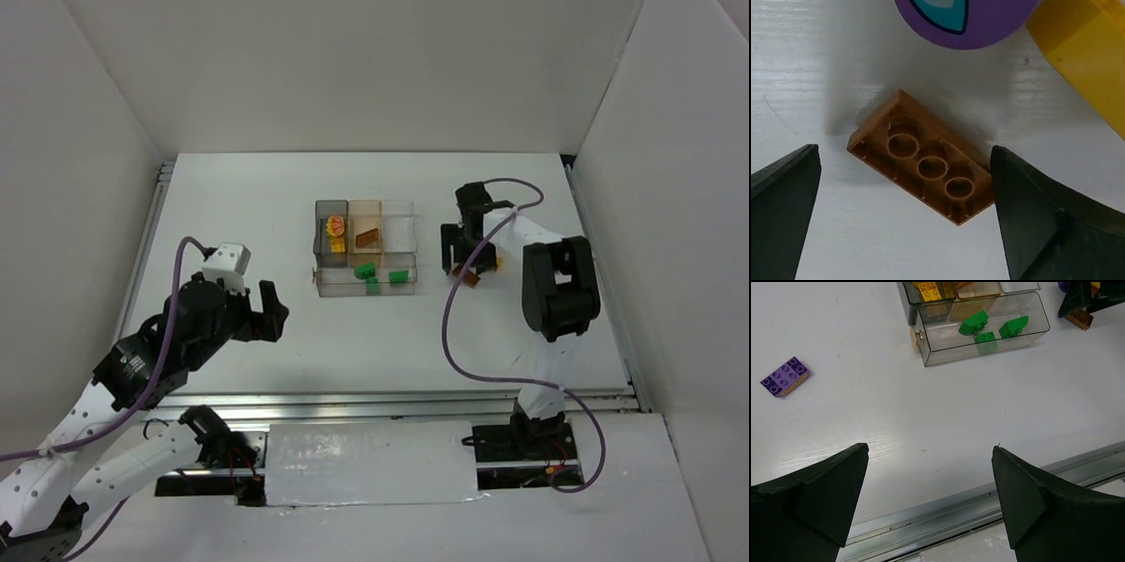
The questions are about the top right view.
- I need to know which of the yellow brick at pixel [1122, 89] and the upside-down orange-brown brick at pixel [925, 170] is closer to the gripper fingertips.
= upside-down orange-brown brick
